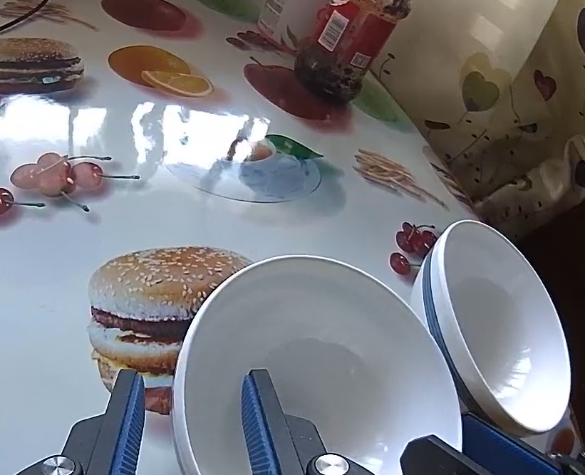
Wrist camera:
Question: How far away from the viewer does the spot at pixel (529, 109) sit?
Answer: About 22 in.

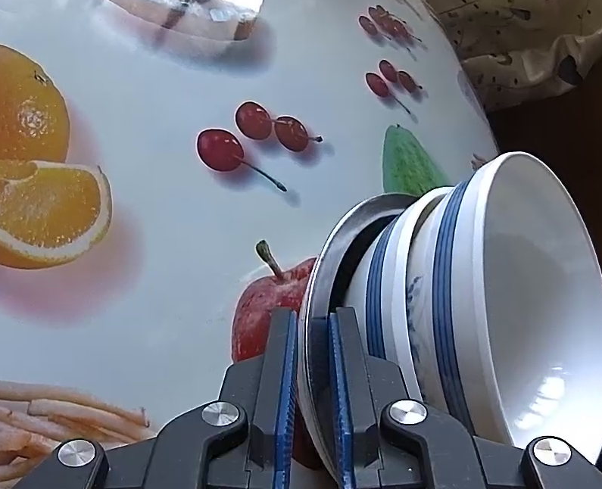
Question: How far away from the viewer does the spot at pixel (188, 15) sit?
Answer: About 7 in.

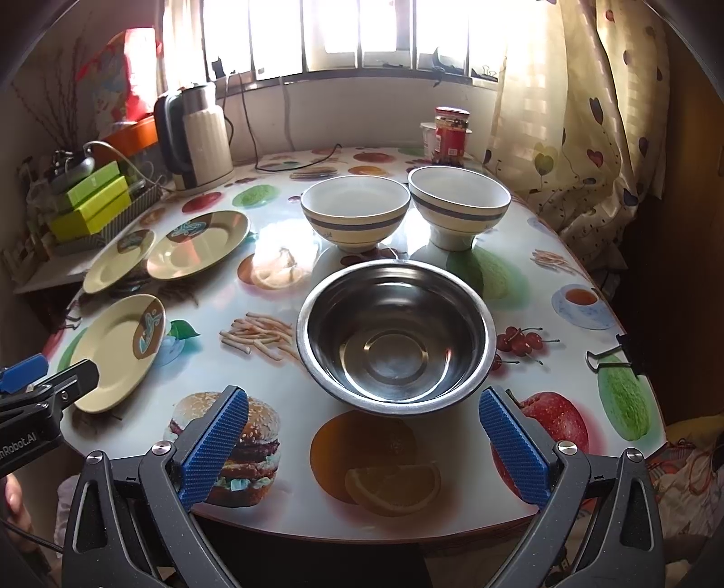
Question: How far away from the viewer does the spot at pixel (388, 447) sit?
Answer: About 6 in.

